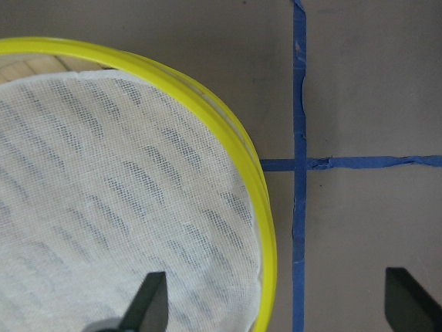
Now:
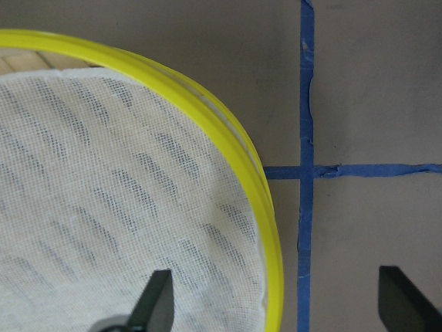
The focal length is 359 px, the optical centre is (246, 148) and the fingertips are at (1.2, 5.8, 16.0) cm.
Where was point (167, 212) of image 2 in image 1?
[173, 199]
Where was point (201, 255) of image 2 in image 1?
[204, 237]
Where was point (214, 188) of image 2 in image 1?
[215, 177]
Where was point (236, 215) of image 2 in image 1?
[234, 201]
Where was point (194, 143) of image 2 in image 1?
[197, 137]
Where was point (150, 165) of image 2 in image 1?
[157, 157]
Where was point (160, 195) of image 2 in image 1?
[167, 184]
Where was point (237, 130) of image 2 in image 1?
[235, 125]
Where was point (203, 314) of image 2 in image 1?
[205, 291]
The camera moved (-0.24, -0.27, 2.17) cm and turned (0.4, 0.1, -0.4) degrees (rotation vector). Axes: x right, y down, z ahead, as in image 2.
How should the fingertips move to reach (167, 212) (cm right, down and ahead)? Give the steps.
Same point in image 1: (173, 199)
Lens distortion: small
Without the rotation = (173, 199) rotated by (-0.4, -0.1, 0.4) degrees = (172, 201)
Parallax in y = 201 - 212 = -11 px
Pixels from centre = 201 - 148 = 53 px
Depth = (focal length * move down - pixels from centre * move ahead) / parallax = (359 * (-0.27) - 53 * 2.17) / (-11) = (-96.93 - 115.01) / (-11) = -211.94 / (-11) = 19.3 cm
Right of the camera = (x - centre x) * depth / focal length = (167 - 246) * 19.3 / 359 = -4.2 cm
Down from the camera = (y - centre y) * depth / focal length = (212 - 148) * 19.3 / 359 = 3.4 cm
Offset = (right, down, depth) - fingertips = (-4.2, 3.4, 19.3) - (1.2, 5.8, 16.0) = (-5.4, -2.4, 3.3) cm
If I closed now, would that point be between the fingertips? no
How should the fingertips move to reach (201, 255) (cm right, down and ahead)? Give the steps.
Same point in image 1: (204, 237)
Lens distortion: small
Without the rotation = (204, 237) rotated by (-0.4, -0.1, 0.4) degrees = (203, 239)
Parallax in y = 239 - 255 = -16 px
Pixels from centre = 239 - 148 = 91 px
Depth = (focal length * move down - pixels from centre * move ahead) / parallax = (359 * (-0.27) - 91 * 2.17) / (-16) = (-96.93 - 197.47) / (-16) = -294.4 / (-16) = 18.4 cm
Right of the camera = (x - centre x) * depth / focal length = (201 - 246) * 18.4 / 359 = -2.3 cm
Down from the camera = (y - centre y) * depth / focal length = (255 - 148) * 18.4 / 359 = 5.5 cm
Offset = (right, down, depth) - fingertips = (-2.3, 5.5, 18.4) - (1.2, 5.8, 16.0) = (-3.5, -0.3, 2.4) cm
If I closed now, would that point be between the fingertips? no
